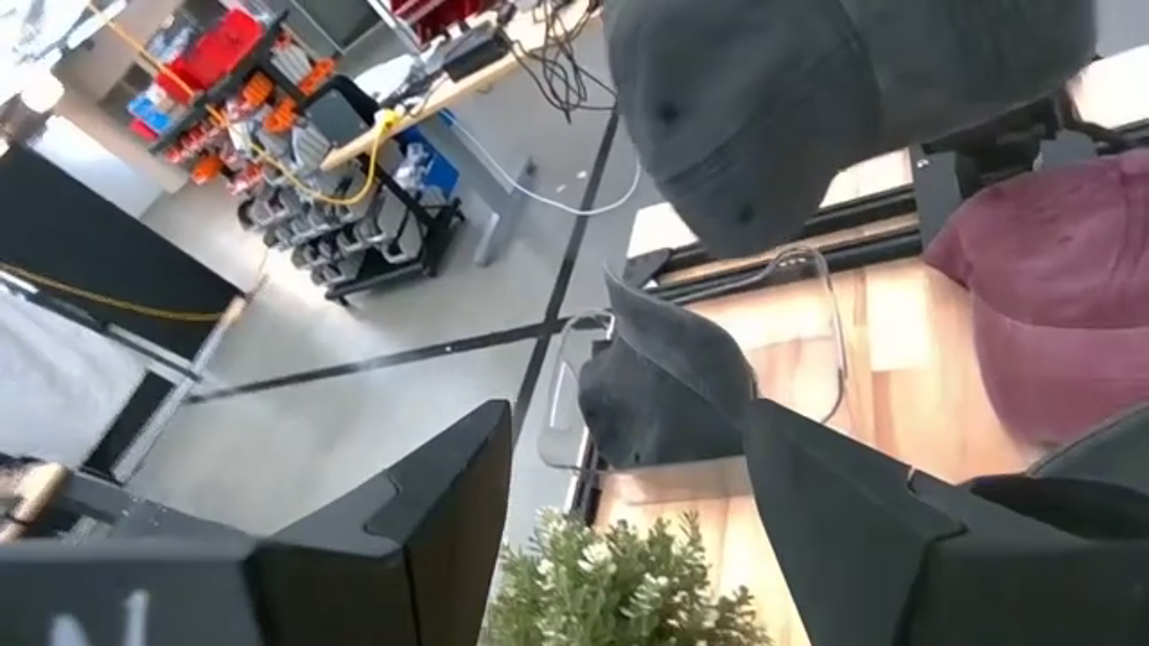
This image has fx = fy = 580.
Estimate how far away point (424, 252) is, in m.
3.167
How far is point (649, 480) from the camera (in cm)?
51.2
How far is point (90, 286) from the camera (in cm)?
369.5
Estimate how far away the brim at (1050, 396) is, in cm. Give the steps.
Real span ≈ 7.5 cm
Opposite edges: (1042, 442), (1063, 329)
Apparent span = √((1063 - 1042)² + (442 - 329)²) = 115 px
Distance from the camera = focal length · real span / apparent span = 580 · 7.5 / 115 = 37.8 cm
